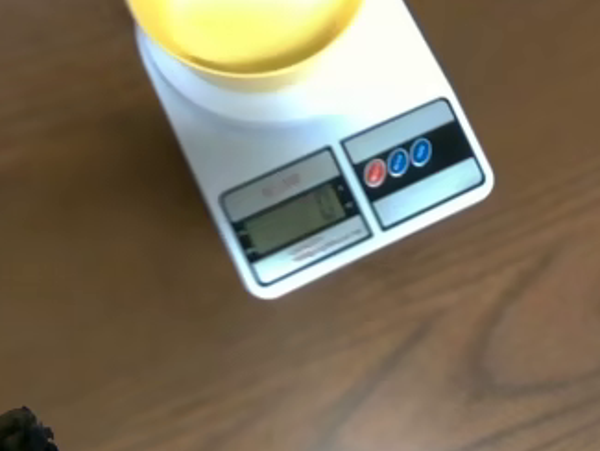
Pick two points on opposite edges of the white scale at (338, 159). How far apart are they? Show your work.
Real span ≈ 15.2 cm
Edge pixels: (192, 172), (434, 57)
Apparent span = √((434 − 192)² + (172 − 57)²) = 268 px
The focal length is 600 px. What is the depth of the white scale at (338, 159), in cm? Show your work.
Depth = focal length × real span ÷ apparent span = 600 × 15.2 ÷ 268 = 34.0 cm
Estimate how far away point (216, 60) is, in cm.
31.9
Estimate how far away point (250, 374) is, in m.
0.324
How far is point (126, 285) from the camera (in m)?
0.330
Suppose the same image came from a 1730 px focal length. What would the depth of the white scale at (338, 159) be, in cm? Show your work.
Depth = focal length × real span ÷ apparent span = 1730 × 15.2 ÷ 268 = 98.1 cm
